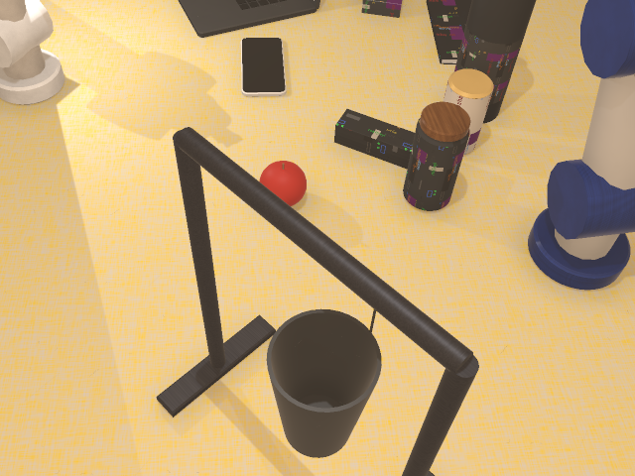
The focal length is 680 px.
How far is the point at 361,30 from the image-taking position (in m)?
1.257

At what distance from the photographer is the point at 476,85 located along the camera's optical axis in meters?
0.979

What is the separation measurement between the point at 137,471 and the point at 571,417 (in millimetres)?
500

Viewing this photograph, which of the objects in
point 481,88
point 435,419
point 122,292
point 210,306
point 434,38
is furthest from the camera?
point 434,38

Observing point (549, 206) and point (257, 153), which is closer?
point (549, 206)

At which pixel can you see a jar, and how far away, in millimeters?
(436, 156), 895 millimeters

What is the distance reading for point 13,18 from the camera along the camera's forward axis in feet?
3.273

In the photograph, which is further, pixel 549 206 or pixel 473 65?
pixel 473 65

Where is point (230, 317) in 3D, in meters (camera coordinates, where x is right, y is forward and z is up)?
(-0.110, 0.862, -0.101)

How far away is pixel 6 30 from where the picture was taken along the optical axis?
993mm

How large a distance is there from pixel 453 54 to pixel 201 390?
29.71 inches

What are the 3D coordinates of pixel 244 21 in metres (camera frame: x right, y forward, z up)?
(-0.133, 1.238, 0.395)

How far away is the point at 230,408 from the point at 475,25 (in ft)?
2.094

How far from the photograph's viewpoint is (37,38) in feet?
3.418

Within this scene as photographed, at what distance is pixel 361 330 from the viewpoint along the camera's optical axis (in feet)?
1.586

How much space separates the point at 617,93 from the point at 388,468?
19.20 inches

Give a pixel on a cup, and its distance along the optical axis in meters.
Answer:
(321, 377), 0.548 meters

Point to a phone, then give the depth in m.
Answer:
(263, 66), 1.165 m

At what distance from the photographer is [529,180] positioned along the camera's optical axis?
103.5cm

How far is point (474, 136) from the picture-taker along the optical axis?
1034 millimetres
